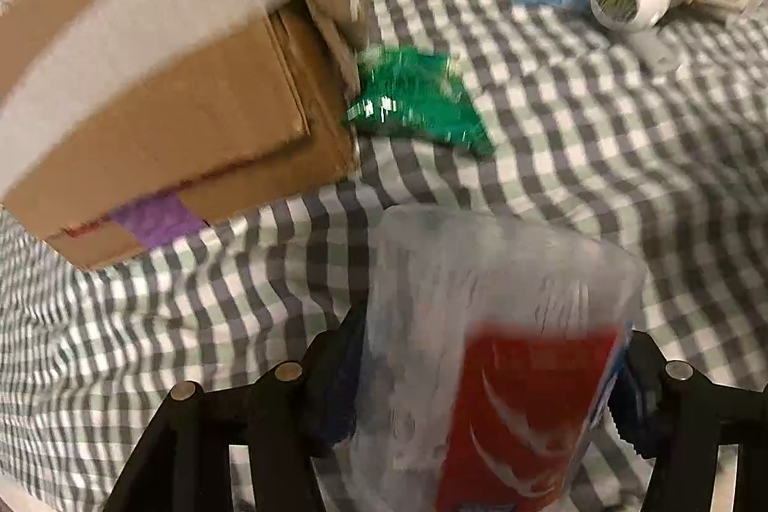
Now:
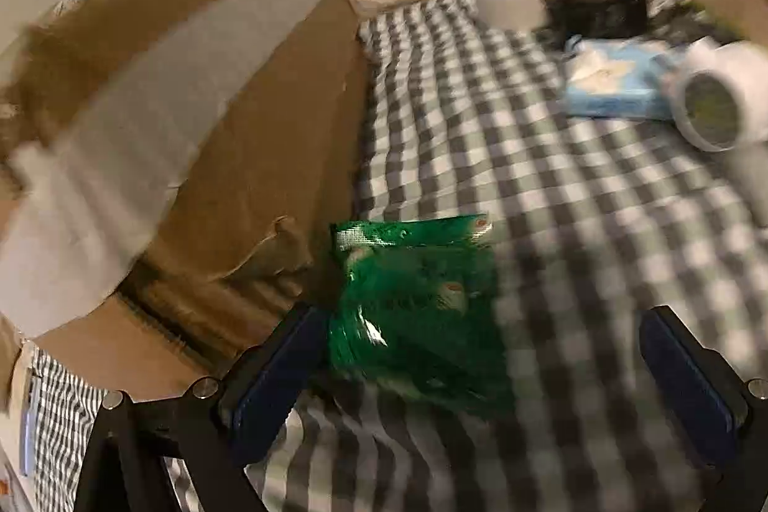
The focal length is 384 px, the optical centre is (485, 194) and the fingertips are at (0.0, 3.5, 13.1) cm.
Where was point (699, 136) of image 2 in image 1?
[606, 16]
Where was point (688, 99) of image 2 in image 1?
out of view
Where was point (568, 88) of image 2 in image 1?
out of view
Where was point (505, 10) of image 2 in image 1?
out of view
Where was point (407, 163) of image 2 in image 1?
[384, 26]
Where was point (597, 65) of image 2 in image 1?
out of view
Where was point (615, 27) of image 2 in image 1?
out of view
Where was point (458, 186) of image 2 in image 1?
[431, 38]
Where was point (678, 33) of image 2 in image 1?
out of view
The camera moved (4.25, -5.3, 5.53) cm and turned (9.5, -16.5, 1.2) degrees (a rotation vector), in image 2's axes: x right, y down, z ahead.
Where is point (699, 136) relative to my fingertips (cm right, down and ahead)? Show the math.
In image 1: (606, 16)
Lens distortion: too large to triangulate
Depth ≈ 14.3 cm
Right of the camera ≈ 9.1 cm
Down from the camera ≈ -2.5 cm
Offset = (right, down, depth) − fingertips = (9.1, -2.5, 14.3) − (0.0, 3.5, 13.1) = (9.1, -6.0, 1.2) cm
Is that point where the fingertips would close? no
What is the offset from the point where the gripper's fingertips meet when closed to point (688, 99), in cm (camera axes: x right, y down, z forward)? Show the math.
In image 1: out of view, so can't triangulate
Depth ≈ 13.9 cm
Right of the camera ≈ 8.4 cm
Down from the camera ≈ -3.9 cm
Offset = (right, down, depth) − fingertips = (8.4, -3.9, 13.9) − (0.0, 3.5, 13.1) = (8.4, -7.4, 0.8) cm
Is that point where the fingertips would close? no
